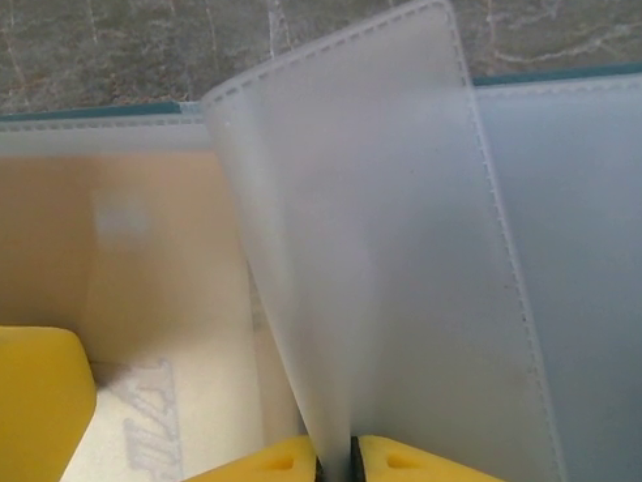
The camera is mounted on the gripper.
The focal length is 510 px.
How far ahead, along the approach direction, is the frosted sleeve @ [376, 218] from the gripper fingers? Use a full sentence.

The forward offset of the frosted sleeve @ [376, 218] from the gripper's fingertips along the gripper's axis is 7 millimeters.

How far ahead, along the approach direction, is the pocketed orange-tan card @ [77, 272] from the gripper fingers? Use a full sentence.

The forward offset of the pocketed orange-tan card @ [77, 272] from the gripper's fingertips along the gripper's axis is 20 millimeters.

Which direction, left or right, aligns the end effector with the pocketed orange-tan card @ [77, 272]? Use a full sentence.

With respect to the fingers, the pocketed orange-tan card @ [77, 272] is located on the left.

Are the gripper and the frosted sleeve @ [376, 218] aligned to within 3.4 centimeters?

Nope

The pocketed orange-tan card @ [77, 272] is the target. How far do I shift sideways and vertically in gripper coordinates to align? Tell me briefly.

The gripper should go 52 millimeters left and 28 millimeters up.

